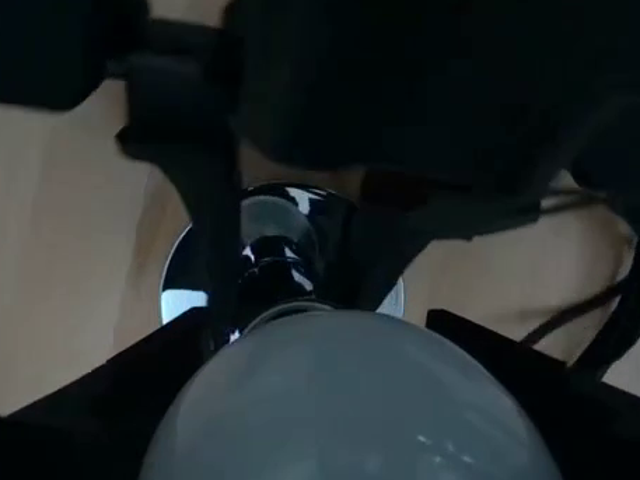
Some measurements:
Okay, the spot at pixel column 279, row 135 versus the spot at pixel column 74, row 151: which one's closer to the camera?

spot at pixel column 279, row 135

Between the spot at pixel column 7, row 142 and the spot at pixel column 228, row 216, which is nearer the lens?

spot at pixel column 228, row 216

Camera distance of the spot at pixel column 314, row 364? Answer in inches.

2.4

distance camera the spot at pixel column 168, row 267
Answer in inches.

7.2

Camera distance of the spot at pixel column 161, row 399? Answer in inches.

2.9

How much distance lies between the spot at pixel column 74, row 151 and the spot at pixel column 314, row 364, point to point? Answer in inches.

6.3

